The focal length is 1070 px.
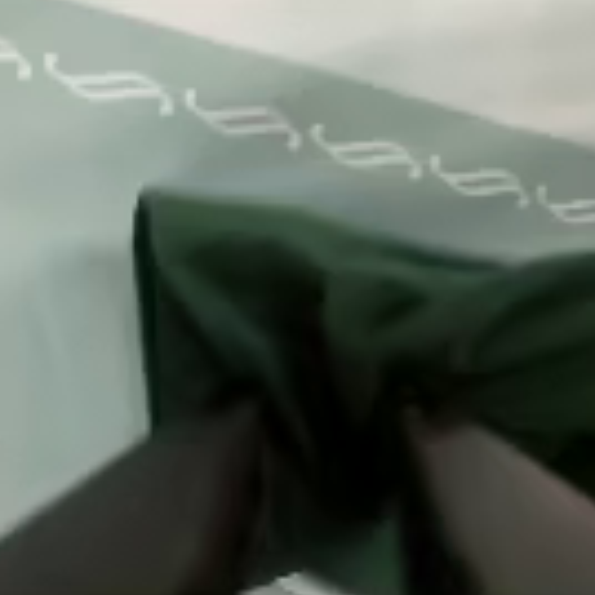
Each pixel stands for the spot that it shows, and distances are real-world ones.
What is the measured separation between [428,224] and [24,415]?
0.12 metres

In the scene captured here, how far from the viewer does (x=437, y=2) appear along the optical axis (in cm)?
29.3

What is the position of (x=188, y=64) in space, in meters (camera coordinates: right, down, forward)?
(-0.028, -0.059, 0.269)

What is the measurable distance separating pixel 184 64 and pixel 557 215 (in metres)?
0.11

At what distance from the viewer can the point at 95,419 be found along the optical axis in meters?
0.26

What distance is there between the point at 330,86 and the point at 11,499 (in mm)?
131

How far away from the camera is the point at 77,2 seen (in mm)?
261

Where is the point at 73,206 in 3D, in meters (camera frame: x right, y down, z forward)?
(-0.054, -0.022, 0.259)

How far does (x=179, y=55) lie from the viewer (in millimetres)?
268

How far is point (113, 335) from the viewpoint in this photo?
0.26m

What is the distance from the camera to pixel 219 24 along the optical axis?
272mm

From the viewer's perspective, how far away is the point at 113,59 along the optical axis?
263mm

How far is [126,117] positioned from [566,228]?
12.9 centimetres

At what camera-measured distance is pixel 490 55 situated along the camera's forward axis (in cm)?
29.8

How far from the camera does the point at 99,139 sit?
26.1 centimetres

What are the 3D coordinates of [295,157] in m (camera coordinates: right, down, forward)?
(-0.001, -0.037, 0.277)

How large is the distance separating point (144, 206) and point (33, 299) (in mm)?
34

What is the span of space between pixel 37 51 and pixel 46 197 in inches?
1.40
